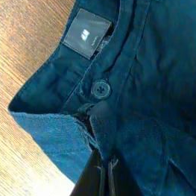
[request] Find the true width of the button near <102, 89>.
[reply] roughly 0.7 in
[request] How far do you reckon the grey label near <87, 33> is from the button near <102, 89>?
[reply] Around 2.1 in.
